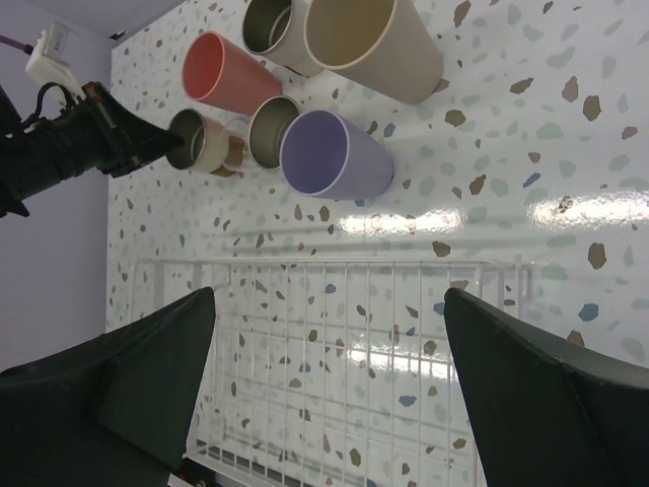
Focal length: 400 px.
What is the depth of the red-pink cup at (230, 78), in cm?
45.2
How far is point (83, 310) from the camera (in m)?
0.782
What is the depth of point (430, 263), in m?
0.394
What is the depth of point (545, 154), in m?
0.337
